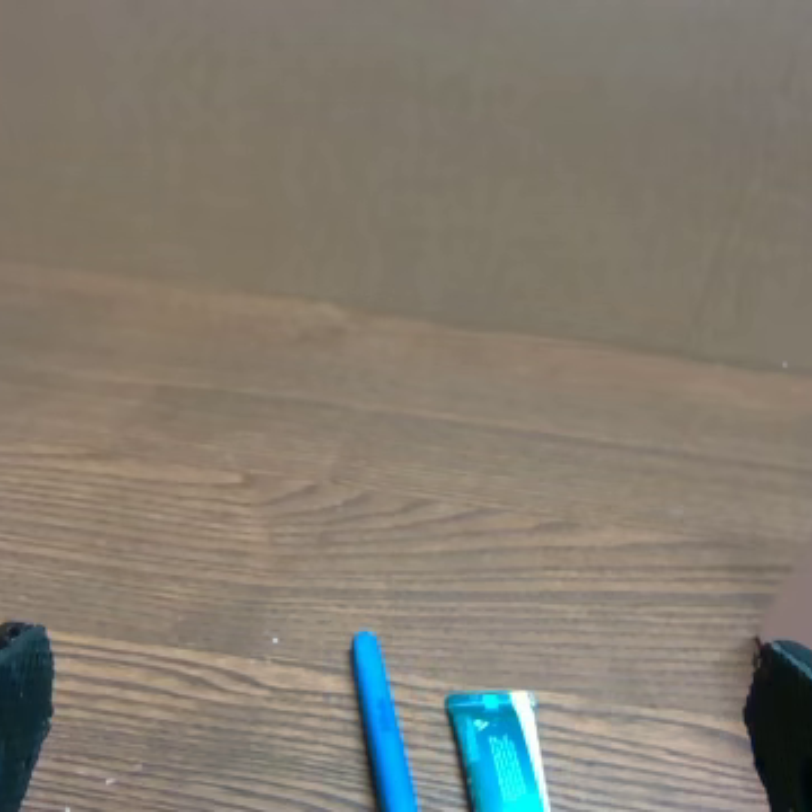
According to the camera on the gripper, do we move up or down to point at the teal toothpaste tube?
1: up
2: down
2
